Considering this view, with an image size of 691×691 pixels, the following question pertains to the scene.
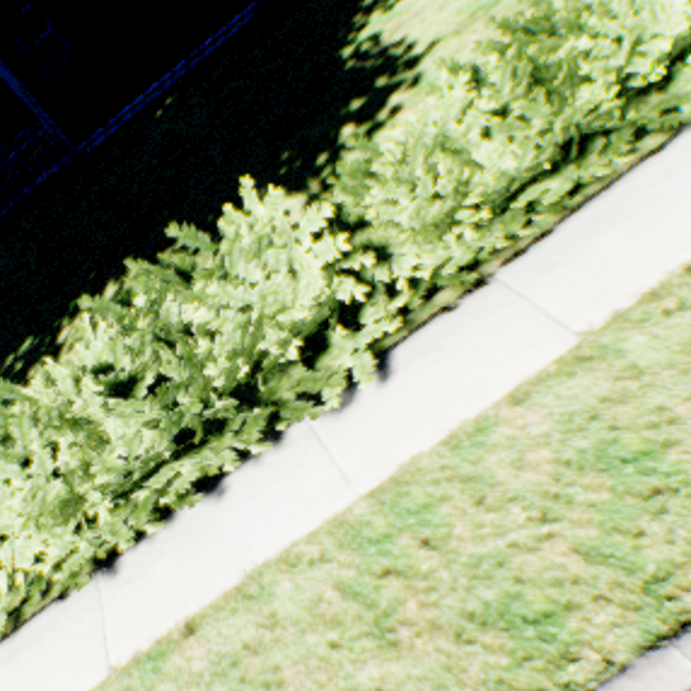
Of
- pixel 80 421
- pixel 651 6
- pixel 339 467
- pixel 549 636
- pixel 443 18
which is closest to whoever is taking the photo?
pixel 549 636

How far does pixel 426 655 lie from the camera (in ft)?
14.0

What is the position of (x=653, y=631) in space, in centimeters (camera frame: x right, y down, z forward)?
(139, 136, 385)

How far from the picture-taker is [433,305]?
646cm

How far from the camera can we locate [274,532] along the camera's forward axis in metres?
5.51

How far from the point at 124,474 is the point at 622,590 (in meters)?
3.98

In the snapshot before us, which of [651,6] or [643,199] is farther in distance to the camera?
[651,6]

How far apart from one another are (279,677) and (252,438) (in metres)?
1.96

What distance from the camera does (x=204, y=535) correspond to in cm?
586

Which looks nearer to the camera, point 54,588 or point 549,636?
point 549,636

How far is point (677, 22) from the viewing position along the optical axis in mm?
6525

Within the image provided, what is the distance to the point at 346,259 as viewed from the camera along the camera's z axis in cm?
622

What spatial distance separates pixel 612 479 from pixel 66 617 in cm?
426

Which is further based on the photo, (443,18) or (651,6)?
(443,18)

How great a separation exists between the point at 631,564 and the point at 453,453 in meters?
1.37

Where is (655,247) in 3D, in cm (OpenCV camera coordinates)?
(194, -59, 572)

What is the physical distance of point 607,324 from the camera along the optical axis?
5.41 m

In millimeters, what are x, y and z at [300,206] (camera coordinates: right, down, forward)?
(-601, -1556, 9236)

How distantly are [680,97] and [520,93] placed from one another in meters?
1.08

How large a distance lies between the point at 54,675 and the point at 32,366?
5756 mm

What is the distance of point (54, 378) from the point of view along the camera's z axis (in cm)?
634

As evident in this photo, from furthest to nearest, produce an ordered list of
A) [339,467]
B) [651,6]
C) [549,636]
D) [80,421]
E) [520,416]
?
[651,6] > [80,421] > [339,467] > [520,416] > [549,636]

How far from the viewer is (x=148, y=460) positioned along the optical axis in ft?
19.3
